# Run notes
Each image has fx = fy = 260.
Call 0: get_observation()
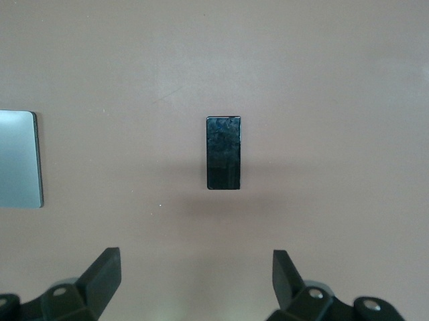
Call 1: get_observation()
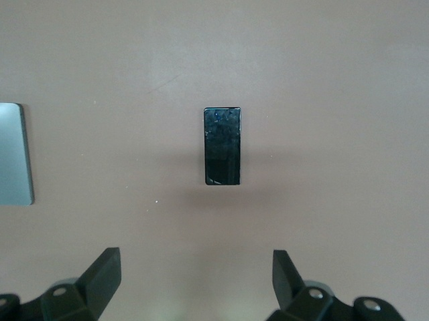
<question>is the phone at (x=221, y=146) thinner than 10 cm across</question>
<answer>yes</answer>
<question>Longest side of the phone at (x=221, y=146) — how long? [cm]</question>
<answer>Somewhere around 15.4 cm.</answer>
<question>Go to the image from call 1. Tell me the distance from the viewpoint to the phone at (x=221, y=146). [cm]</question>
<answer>51.6 cm or so.</answer>
